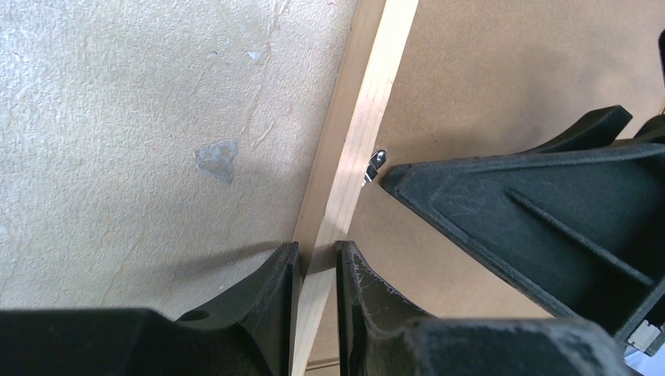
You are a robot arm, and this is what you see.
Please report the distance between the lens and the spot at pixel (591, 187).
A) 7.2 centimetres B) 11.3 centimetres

B) 11.3 centimetres

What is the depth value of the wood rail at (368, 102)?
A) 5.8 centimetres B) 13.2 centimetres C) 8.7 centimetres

B) 13.2 centimetres

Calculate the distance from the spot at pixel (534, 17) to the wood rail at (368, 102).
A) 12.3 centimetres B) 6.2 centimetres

A) 12.3 centimetres

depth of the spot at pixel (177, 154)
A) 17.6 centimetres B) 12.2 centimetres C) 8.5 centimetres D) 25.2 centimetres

B) 12.2 centimetres

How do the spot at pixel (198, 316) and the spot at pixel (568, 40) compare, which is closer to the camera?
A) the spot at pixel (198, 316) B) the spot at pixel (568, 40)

A) the spot at pixel (198, 316)

